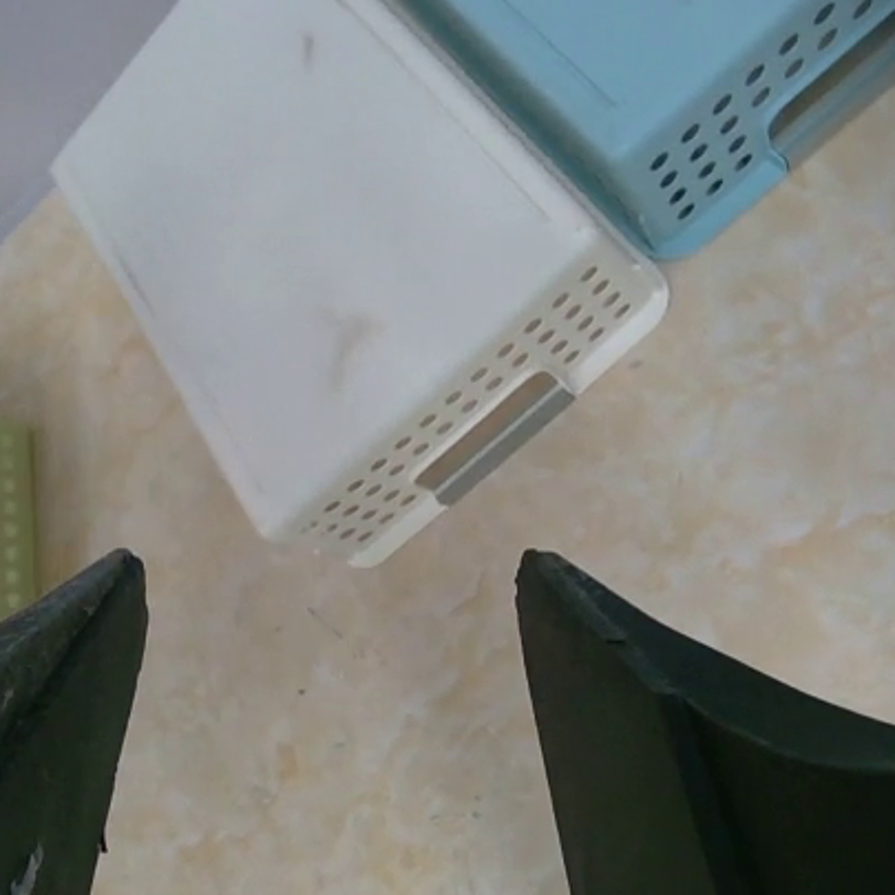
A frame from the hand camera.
If someone looks at a mirrored copy of this photo, which side, right or left, should they search for the blue container seen at [675, 51]?
Answer: left
To find the blue container seen at [675, 51] in a copy of this photo flipped top-to-bottom, should you look on the right or left?
Answer: right
